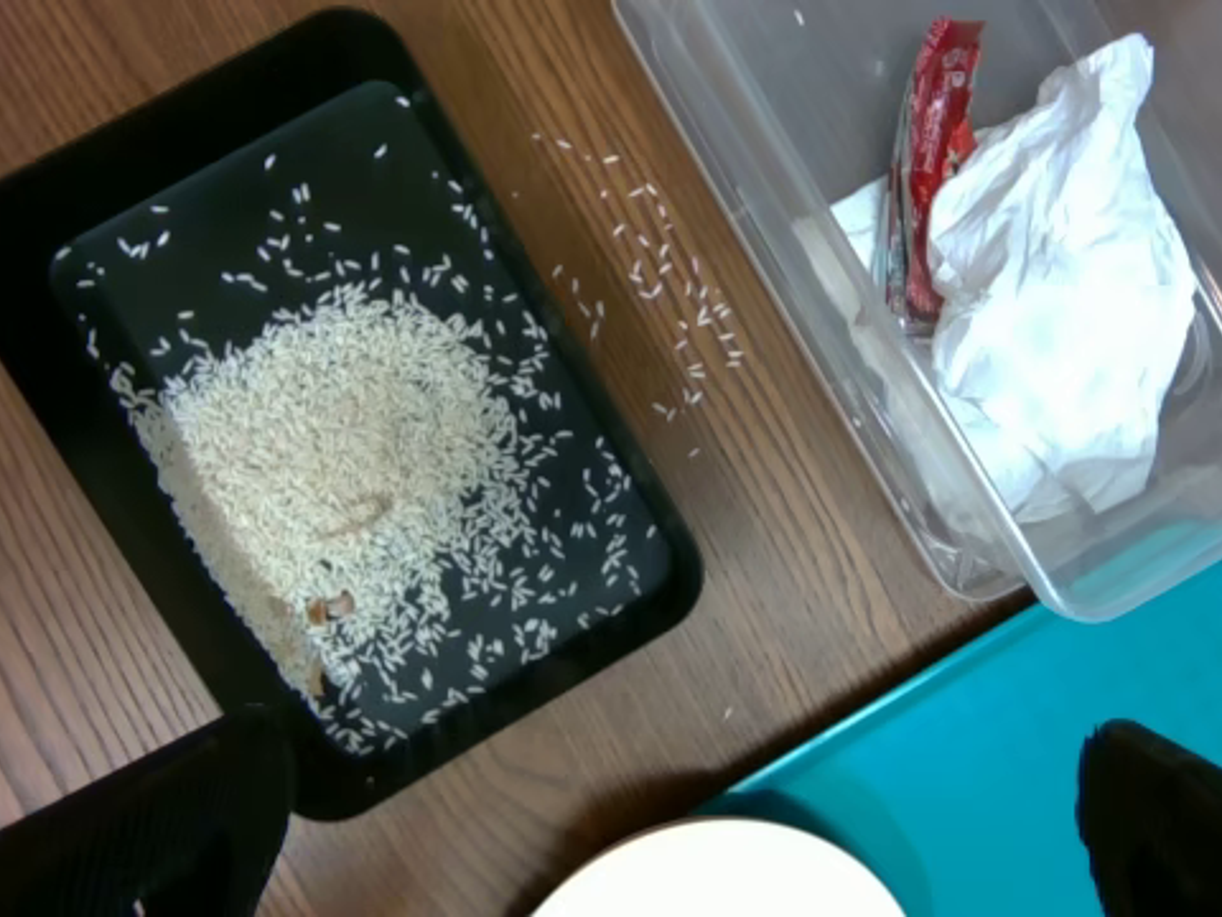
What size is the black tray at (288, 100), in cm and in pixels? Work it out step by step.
Real span ≈ 28.6 cm
Edges: (144, 107), (507, 721)
Span in the image = sqrt((507 - 144)^2 + (721 - 107)^2) = 713 px
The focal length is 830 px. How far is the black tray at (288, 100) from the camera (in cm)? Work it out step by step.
Depth = focal length * real span / span in the image = 830 * 28.6 / 713 = 33.3 cm
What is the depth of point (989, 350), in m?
0.326
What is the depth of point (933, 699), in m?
0.371
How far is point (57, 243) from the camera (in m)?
0.332
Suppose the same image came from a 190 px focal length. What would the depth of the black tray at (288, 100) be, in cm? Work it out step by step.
Depth = focal length * real span / span in the image = 190 * 28.6 / 713 = 7.6 cm
